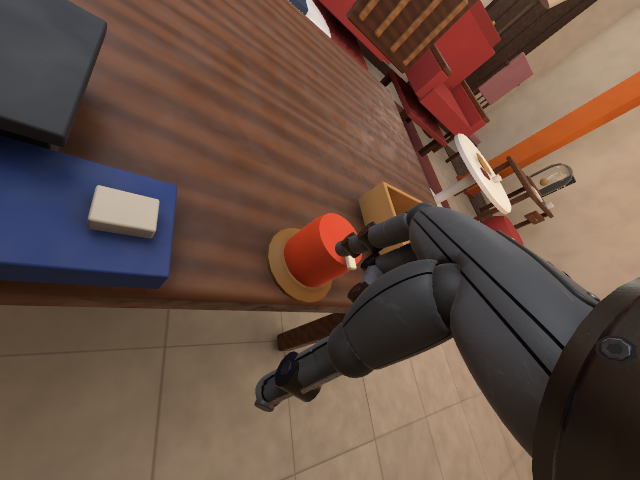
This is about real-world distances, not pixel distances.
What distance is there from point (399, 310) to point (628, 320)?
0.145 ft

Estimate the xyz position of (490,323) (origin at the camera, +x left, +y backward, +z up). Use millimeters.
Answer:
(-37, -59, -18)

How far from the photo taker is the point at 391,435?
1303 mm

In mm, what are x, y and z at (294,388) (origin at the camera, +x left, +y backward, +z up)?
(10, -102, -56)

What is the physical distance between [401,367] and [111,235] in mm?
1676

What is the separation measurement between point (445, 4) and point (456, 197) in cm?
301.2

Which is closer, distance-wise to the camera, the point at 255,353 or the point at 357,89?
the point at 357,89

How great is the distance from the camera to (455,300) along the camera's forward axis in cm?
7.0

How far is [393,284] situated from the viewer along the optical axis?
80mm

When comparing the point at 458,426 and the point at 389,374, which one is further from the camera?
the point at 458,426

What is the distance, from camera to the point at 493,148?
5.405 meters

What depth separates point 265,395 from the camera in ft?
0.366

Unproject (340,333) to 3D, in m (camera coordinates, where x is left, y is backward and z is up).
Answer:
(-0.007, -0.093, -0.032)

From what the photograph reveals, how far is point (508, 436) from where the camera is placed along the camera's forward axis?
78.75 inches

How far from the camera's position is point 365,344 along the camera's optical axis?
8.3 centimetres

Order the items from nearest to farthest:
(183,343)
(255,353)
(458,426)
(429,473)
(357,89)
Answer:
1. (357,89)
2. (183,343)
3. (255,353)
4. (429,473)
5. (458,426)

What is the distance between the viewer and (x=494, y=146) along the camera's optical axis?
539.8 cm

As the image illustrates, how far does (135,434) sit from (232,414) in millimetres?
275

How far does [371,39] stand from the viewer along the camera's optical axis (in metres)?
1.517

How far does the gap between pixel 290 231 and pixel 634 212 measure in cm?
566.1

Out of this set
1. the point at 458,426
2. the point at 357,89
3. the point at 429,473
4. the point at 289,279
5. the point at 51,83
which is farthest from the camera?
the point at 458,426

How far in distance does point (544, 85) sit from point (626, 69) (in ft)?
3.320
